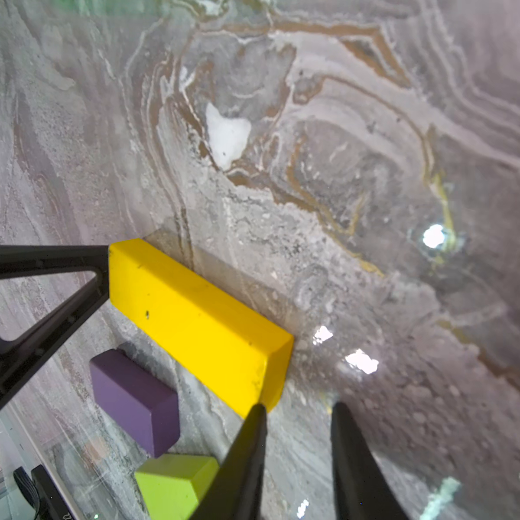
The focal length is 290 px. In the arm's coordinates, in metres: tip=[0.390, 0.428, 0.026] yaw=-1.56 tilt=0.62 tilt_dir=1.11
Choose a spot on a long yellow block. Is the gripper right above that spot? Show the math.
Long yellow block: at (199, 324)
Where the gripper would land: (310, 405)
Offset right in the image ≈ -0.036 m
Offset up in the image ≈ 0.026 m
Image right, in the arm's axes = (cos(yaw), sin(yaw)) = (cos(-1.56), sin(-1.56)) = (0.011, -1.000)
Image up, in the arm's axes = (-sin(yaw), cos(yaw)) = (1.000, 0.011)
Move = offset right × image right + offset up × image up = -0.036 × (0.011, -1.000) + 0.026 × (1.000, 0.011) = (0.026, 0.036) m
Goal = tip + move = (0.390, 0.428) + (0.026, 0.036) = (0.416, 0.464) m
Length of the move = √(0.026² + 0.036²) = 0.044 m
Lined up (within 0.02 m)? 0.044 ≥ 0.02, so no
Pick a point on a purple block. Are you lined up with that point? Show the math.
Purple block: at (134, 401)
Where the gripper would land: (310, 405)
Offset right in the image ≈ -0.092 m
Offset up in the image ≈ -0.027 m
Image right, in the arm's axes = (cos(yaw), sin(yaw)) = (cos(-1.56), sin(-1.56)) = (0.011, -1.000)
Image up, in the arm's axes = (-sin(yaw), cos(yaw)) = (1.000, 0.011)
Move = offset right × image right + offset up × image up = -0.092 × (0.011, -1.000) + (-0.027) × (1.000, 0.011) = (-0.028, 0.092) m
Goal = tip + move = (0.390, 0.428) + (-0.028, 0.092) = (0.362, 0.520) m
Length of the move = √((-0.028)² + 0.092²) = 0.096 m
Lined up (within 0.02 m)? 0.096 ≥ 0.02, so no
